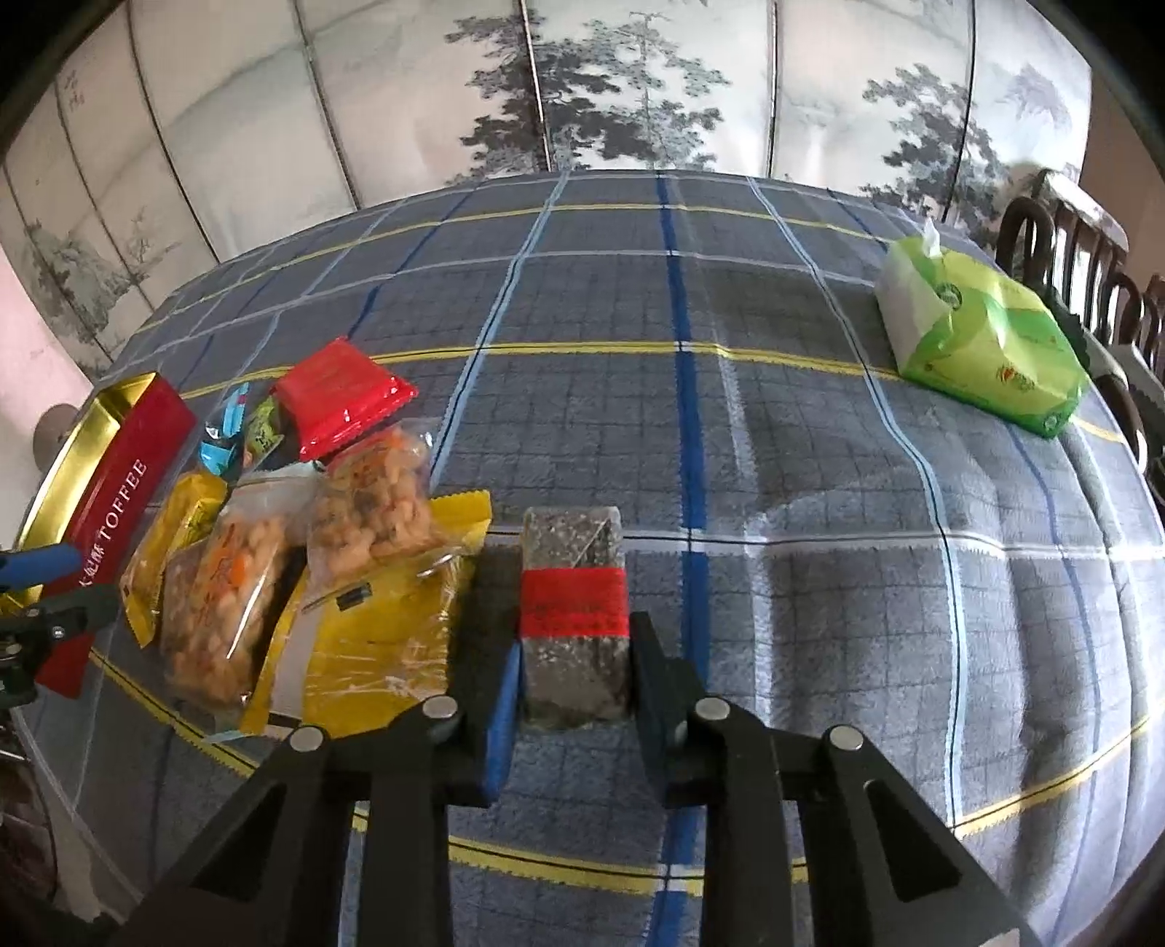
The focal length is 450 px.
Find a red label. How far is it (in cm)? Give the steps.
Position in the image: (564, 603)
Edge pixels: (521, 603), (627, 601)
Size in pixels = sqrt((627 - 521)^2 + (603 - 601)^2) = 106 px
Actual size ≈ 2.6 cm
Distance = focal length * actual size / size in pixels = 450 * 2.6 / 106 = 11.0 cm
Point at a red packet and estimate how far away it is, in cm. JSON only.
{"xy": [337, 393], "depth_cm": 19.5}
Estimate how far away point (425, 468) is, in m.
0.16
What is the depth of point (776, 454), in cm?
16.5
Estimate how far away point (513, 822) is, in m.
0.11
